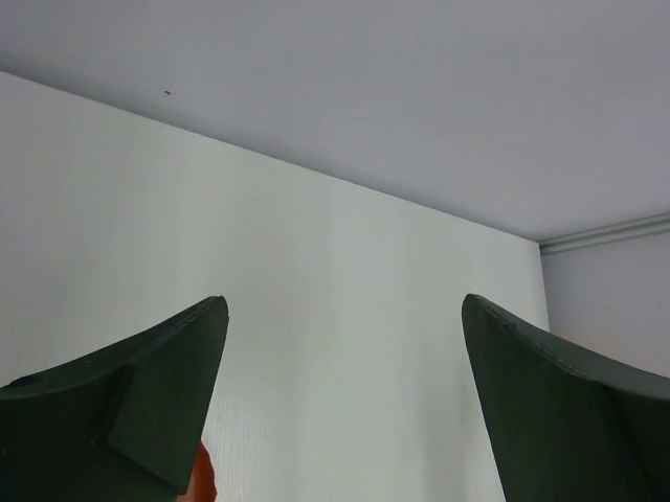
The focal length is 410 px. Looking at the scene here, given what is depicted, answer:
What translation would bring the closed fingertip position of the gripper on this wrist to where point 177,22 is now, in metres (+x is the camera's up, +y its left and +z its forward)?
(0.193, 0.124, 0.157)

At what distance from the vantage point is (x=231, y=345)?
428 mm

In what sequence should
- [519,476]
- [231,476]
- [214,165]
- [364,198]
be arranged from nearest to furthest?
[519,476] < [231,476] < [214,165] < [364,198]

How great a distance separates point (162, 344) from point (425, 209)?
609 mm

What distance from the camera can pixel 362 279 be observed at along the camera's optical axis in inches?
21.98

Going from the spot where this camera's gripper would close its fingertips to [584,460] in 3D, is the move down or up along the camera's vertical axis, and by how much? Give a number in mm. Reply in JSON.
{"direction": "down", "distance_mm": 18}

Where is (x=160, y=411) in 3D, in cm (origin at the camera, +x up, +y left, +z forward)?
(-3.8, 4.3, 9.7)

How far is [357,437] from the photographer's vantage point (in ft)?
1.655

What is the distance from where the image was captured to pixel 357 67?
357 millimetres

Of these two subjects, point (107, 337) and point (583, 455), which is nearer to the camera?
point (583, 455)

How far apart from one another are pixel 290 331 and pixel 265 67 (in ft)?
0.918

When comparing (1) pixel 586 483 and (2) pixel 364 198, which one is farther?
(2) pixel 364 198

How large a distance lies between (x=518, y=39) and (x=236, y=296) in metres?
0.356

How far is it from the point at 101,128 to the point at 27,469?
15.89 inches

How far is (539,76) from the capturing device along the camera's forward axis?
368 mm

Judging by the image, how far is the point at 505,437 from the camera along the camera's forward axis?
109 millimetres

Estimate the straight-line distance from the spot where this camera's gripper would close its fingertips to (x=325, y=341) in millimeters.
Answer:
364

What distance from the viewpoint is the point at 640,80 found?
371 millimetres

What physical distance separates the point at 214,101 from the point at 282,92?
72 millimetres

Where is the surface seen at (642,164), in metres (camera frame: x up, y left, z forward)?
(0.118, -0.410, 0.549)

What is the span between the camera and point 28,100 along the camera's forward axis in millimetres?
355

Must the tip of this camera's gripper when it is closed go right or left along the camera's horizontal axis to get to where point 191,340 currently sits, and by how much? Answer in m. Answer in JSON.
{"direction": "left", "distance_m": 0.043}

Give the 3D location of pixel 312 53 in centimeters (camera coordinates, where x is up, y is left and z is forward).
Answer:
(16.5, 2.3, 33.9)

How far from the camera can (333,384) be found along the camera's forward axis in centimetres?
49.7

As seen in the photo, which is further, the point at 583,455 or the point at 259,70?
the point at 259,70

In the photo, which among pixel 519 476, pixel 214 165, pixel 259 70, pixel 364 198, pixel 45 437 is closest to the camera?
pixel 45 437

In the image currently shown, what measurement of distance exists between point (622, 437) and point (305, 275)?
1.467 feet
